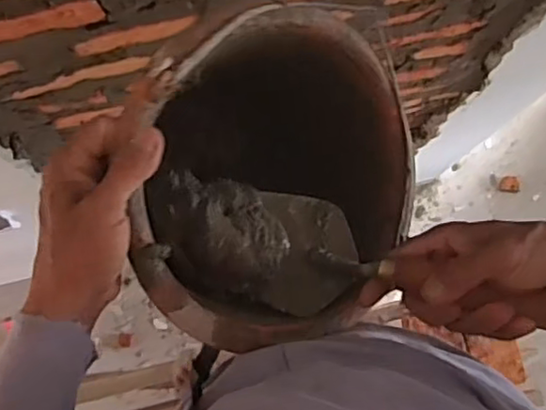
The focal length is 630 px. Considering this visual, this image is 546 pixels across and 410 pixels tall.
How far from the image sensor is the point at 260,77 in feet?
1.83

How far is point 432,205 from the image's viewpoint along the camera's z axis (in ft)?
7.24

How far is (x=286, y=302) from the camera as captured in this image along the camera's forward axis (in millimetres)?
504

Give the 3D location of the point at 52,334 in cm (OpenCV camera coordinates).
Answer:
(-13.0, 7.6, 36.6)

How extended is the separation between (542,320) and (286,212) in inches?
7.92

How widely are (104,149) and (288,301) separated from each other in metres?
0.20

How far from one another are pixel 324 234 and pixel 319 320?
68 millimetres

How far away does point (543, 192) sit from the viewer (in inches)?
86.64

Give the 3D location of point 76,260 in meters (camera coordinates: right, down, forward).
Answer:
(-0.112, 0.031, 0.357)

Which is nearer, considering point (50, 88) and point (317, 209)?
point (317, 209)

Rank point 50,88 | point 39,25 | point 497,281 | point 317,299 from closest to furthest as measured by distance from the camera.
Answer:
1. point 497,281
2. point 317,299
3. point 39,25
4. point 50,88

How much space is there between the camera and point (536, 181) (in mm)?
2207

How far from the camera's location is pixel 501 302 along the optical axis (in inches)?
16.88

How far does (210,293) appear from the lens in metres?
0.47

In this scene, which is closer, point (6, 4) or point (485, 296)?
point (485, 296)

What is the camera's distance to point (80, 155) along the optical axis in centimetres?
38.1

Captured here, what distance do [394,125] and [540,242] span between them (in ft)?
0.49

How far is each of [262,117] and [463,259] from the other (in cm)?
22.8

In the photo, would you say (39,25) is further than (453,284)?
Yes

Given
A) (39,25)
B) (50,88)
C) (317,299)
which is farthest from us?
(50,88)

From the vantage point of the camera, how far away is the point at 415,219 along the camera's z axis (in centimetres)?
218.4

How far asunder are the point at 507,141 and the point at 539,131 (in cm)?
10.8

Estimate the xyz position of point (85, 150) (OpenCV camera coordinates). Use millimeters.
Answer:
(-113, -33, 384)
